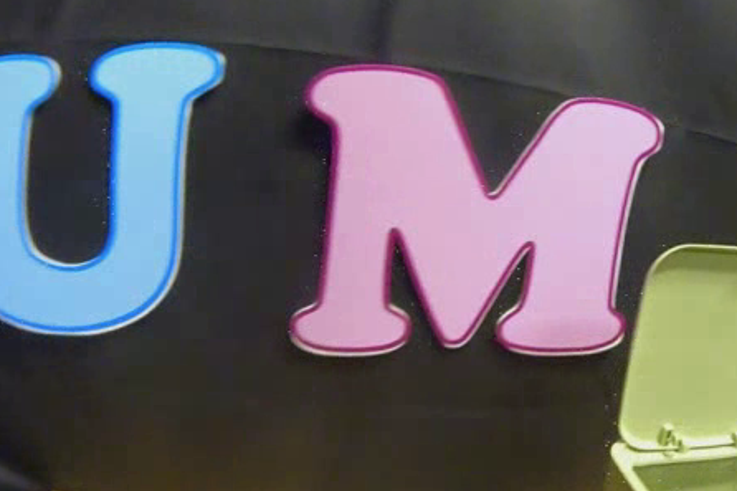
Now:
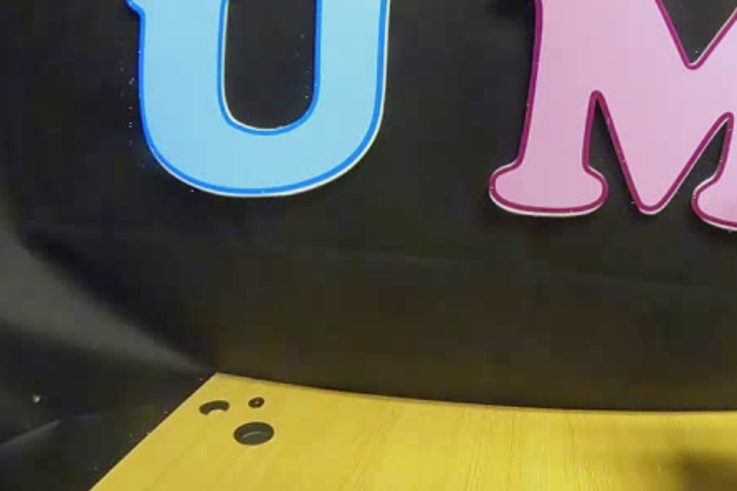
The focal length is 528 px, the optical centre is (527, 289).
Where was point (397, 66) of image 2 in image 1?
[194, 200]
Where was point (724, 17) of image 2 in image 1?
[527, 139]
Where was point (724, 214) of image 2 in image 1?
[529, 340]
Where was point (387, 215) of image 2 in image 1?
[192, 352]
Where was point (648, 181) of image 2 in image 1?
[450, 316]
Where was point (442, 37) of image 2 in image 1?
[237, 169]
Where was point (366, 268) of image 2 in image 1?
[177, 403]
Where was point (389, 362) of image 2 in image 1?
out of view
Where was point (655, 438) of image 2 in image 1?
out of view
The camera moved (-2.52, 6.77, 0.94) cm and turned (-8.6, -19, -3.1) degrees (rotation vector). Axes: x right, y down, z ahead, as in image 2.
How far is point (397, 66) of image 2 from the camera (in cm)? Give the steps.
Match in image 1: (194, 200)
Lens distortion: too large to triangulate
Depth ≈ 43.7 cm
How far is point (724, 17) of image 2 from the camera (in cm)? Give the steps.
Match in image 1: (527, 139)
Lens distortion: too large to triangulate
Depth ≈ 42.2 cm
